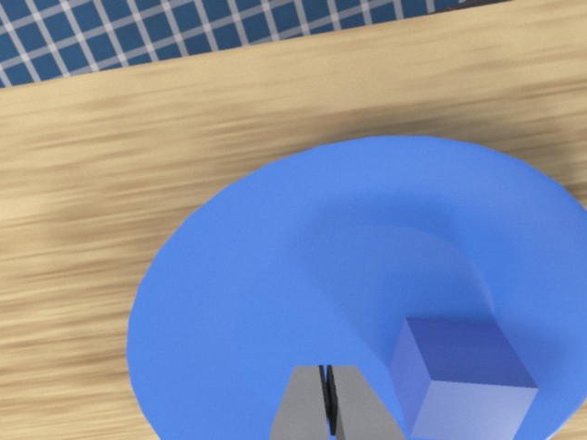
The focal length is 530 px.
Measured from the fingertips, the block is 11.8 cm away.
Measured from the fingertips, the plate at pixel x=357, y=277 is 11.9 cm away.
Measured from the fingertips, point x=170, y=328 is 12.9 cm away.
